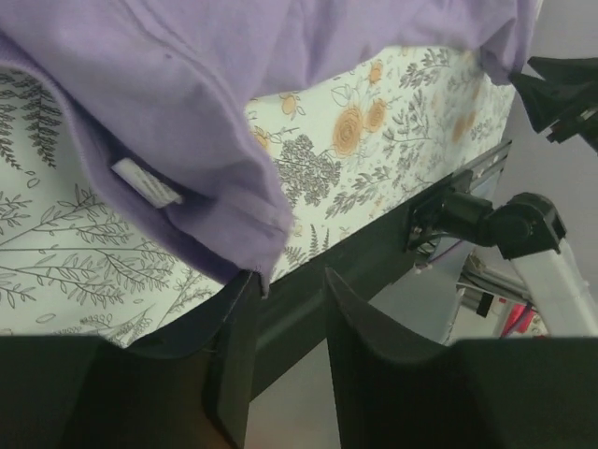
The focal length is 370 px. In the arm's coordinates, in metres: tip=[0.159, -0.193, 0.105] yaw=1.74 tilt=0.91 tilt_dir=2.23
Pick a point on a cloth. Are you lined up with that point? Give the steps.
Cloth: pixel (152, 79)
Where the gripper would land if lowered straight down: (164, 206)
Offset right in the image: about -0.023 m
Offset up in the image: about 0.073 m
Image right, in the arm's axes = (cos(yaw), sin(yaw)) = (cos(1.74), sin(1.74)) = (-0.168, 0.986)
Image up, in the arm's axes = (-sin(yaw), cos(yaw)) = (-0.986, -0.168)
Move = offset right * image right + offset up * image up = -0.023 * (-0.168, 0.986) + 0.073 * (-0.986, -0.168) = (-0.068, -0.035) m
New position = tip + move = (0.159, -0.193) + (-0.068, -0.035) = (0.091, -0.228) m
Length of the move = sqrt((-0.068)^2 + (-0.035)^2) = 0.076 m
Lined up (within 0.02 m)? 0.076 >= 0.02, so no
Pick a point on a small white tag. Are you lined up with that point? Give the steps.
Small white tag: pixel (148, 186)
Where the gripper would land if lowered straight down: (164, 206)
Offset right in the image: about -0.028 m
Offset up in the image: about 0.033 m
Image right, in the arm's axes = (cos(yaw), sin(yaw)) = (cos(1.74), sin(1.74)) = (-0.168, 0.986)
Image up, in the arm's axes = (-sin(yaw), cos(yaw)) = (-0.986, -0.168)
Move = offset right * image right + offset up * image up = -0.028 * (-0.168, 0.986) + 0.033 * (-0.986, -0.168) = (-0.028, -0.033) m
New position = tip + move = (0.159, -0.193) + (-0.028, -0.033) = (0.131, -0.226) m
Length of the move = sqrt((-0.028)^2 + (-0.033)^2) = 0.043 m
Lined up (within 0.02 m)? 0.043 >= 0.02, so no
